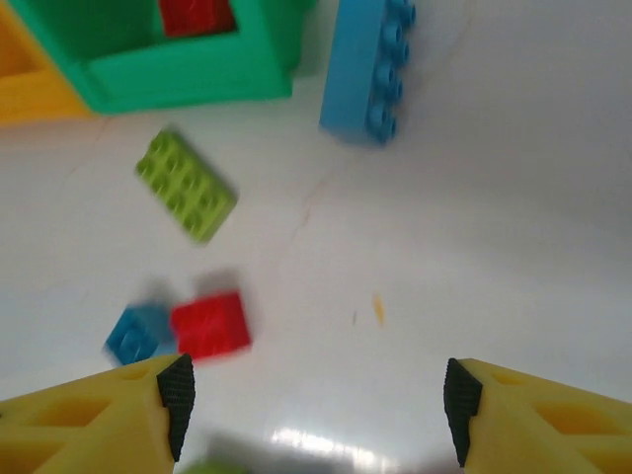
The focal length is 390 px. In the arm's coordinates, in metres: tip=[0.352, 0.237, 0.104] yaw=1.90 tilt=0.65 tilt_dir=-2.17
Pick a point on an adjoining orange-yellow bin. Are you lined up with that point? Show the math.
Adjoining orange-yellow bin: at (36, 93)
Going straight down, the gripper lands at: (398, 320)
Gap right in the image ≈ -0.193 m
Gap up in the image ≈ 0.119 m
Image right, in the arm's axes = (cos(yaw), sin(yaw)) = (cos(1.90), sin(1.90)) = (-0.323, 0.946)
Image up, in the arm's axes = (-sin(yaw), cos(yaw)) = (-0.946, -0.323)
Move = gap right · image right + gap up · image up = -0.193 · (-0.323, 0.946) + 0.119 · (-0.946, -0.323) = (-0.050, -0.221) m
Target = tip + move = (0.352, 0.237) + (-0.050, -0.221) = (0.302, 0.016) m
Length of the move = √((-0.050)² + (-0.221)²) = 0.227 m
Lined up (within 0.02 m)? 0.227 ≥ 0.02, so no
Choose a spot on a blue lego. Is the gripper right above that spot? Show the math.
Blue lego: at (369, 49)
Going straight down, the gripper lands at: (398, 320)
Gap right in the image ≈ -0.004 m
Gap up in the image ≈ 0.107 m
Image right, in the arm's axes = (cos(yaw), sin(yaw)) = (cos(1.90), sin(1.90)) = (-0.323, 0.946)
Image up, in the arm's axes = (-sin(yaw), cos(yaw)) = (-0.946, -0.323)
Move = gap right · image right + gap up · image up = -0.004 · (-0.323, 0.946) + 0.107 · (-0.946, -0.323) = (-0.100, -0.038) m
Target = tip + move = (0.352, 0.237) + (-0.100, -0.038) = (0.252, 0.199) m
Length of the move = √((-0.100)² + (-0.038)²) = 0.107 m
Lined up (within 0.02 m)? 0.107 ≥ 0.02, so no
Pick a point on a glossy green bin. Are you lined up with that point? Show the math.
Glossy green bin: at (111, 46)
Going straight down, the gripper lands at: (398, 320)
Gap right in the image ≈ -0.145 m
Gap up in the image ≈ 0.139 m
Image right, in the arm's axes = (cos(yaw), sin(yaw)) = (cos(1.90), sin(1.90)) = (-0.323, 0.946)
Image up, in the arm's axes = (-sin(yaw), cos(yaw)) = (-0.946, -0.323)
Move = gap right · image right + gap up · image up = -0.145 · (-0.323, 0.946) + 0.139 · (-0.946, -0.323) = (-0.085, -0.182) m
Target = tip + move = (0.352, 0.237) + (-0.085, -0.182) = (0.267, 0.055) m
Length of the move = √((-0.085)² + (-0.182)²) = 0.201 m
Lined up (within 0.02 m)? 0.201 ≥ 0.02, so no
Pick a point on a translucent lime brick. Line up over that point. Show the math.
Translucent lime brick: at (196, 197)
Going straight down, the gripper lands at: (398, 320)
Gap right in the image ≈ -0.107 m
Gap up in the image ≈ 0.060 m
Image right, in the arm's axes = (cos(yaw), sin(yaw)) = (cos(1.90), sin(1.90)) = (-0.323, 0.946)
Image up, in the arm's axes = (-sin(yaw), cos(yaw)) = (-0.946, -0.323)
Move = gap right · image right + gap up · image up = -0.107 · (-0.323, 0.946) + 0.060 · (-0.946, -0.323) = (-0.022, -0.121) m
Target = tip + move = (0.352, 0.237) + (-0.022, -0.121) = (0.330, 0.116) m
Length of the move = √((-0.022)² + (-0.121)²) = 0.123 m
Lined up before the move (within 0.02 m)? 0.123 ≥ 0.02, so no
